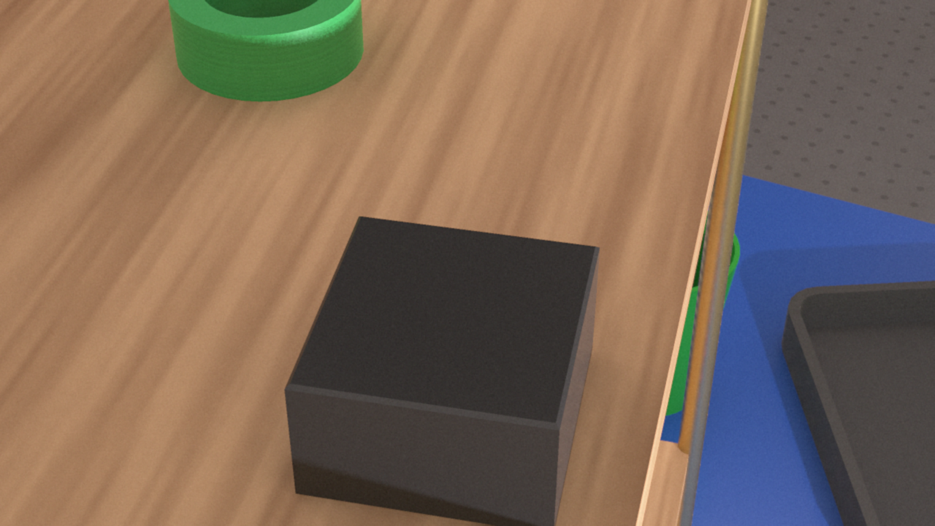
<question>Which object lies further away from the lens, pixel x=893, y=69 or the block at x=445, y=373?</question>
<answer>Pixel x=893, y=69.</answer>
<question>Pixel x=521, y=391 and pixel x=827, y=471: which one is nearer to the camera?</question>
<answer>Pixel x=521, y=391.</answer>
<question>Work out how far pixel x=466, y=188 is from the camera's viewpoint. Answer in cm. Roughly is fine. Don't use digits.</question>
<answer>Thirty-five centimetres.</answer>
<question>Based on this photo, what's the distance between the block at x=445, y=373 and pixel x=470, y=484 in cm? Roughly is fine. Don't use digits.</question>
<answer>Two centimetres.</answer>
<question>So how far is pixel x=466, y=188 from pixel x=893, y=69 in cm? Roughly is fine. Don't use digits.</question>
<answer>Two hundred forty centimetres.</answer>
<question>Camera distance of pixel x=470, y=484 in cm? Roughly is fine. Don't use digits.</question>
<answer>Twenty-six centimetres.</answer>
<question>Pixel x=508, y=7 is how far from the camera in cm? Roughly is fine. Don't use digits.</question>
<answer>Forty-one centimetres.</answer>
